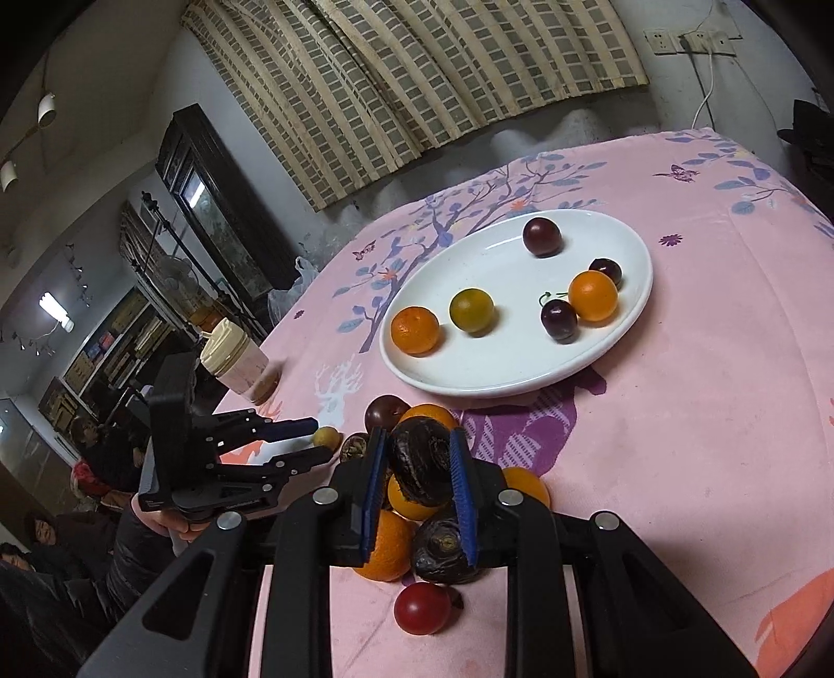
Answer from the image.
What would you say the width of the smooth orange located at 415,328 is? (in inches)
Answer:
about 1.7 inches
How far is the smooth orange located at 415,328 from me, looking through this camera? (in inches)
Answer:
about 10.9 inches
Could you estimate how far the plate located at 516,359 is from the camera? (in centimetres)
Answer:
about 23.6 centimetres
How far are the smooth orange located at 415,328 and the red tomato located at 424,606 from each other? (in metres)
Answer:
about 0.214 metres
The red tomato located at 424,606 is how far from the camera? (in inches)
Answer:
about 4.8 inches
